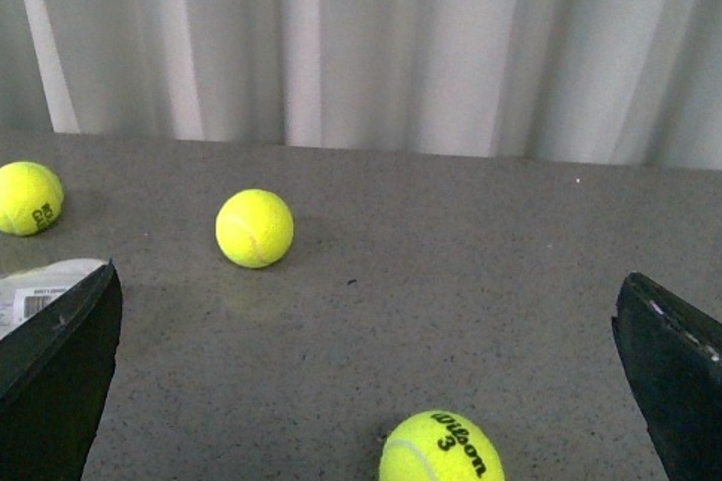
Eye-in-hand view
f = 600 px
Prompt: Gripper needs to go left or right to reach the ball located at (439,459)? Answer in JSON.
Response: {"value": "right"}

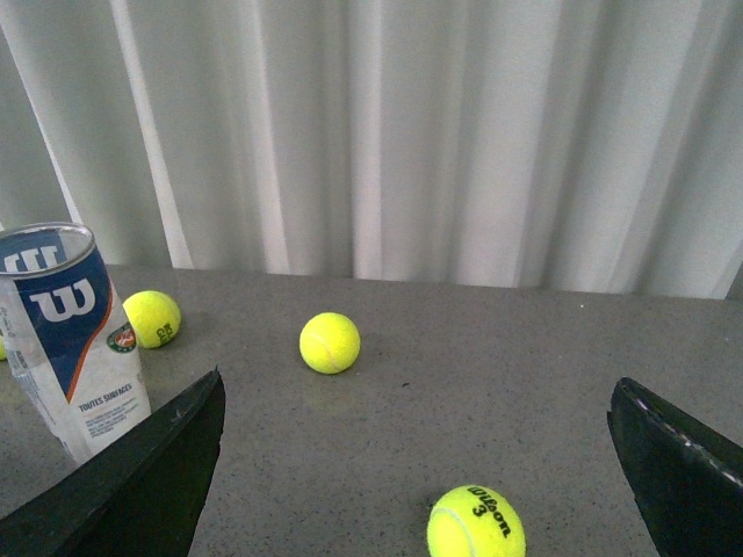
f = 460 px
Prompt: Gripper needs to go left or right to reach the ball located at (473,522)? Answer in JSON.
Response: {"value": "right"}

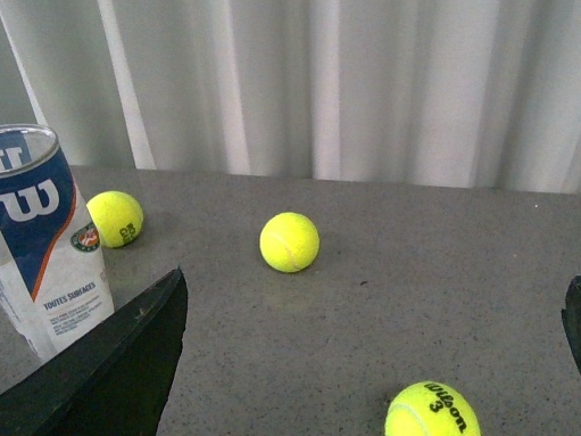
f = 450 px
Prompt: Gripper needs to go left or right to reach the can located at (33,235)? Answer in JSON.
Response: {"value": "left"}

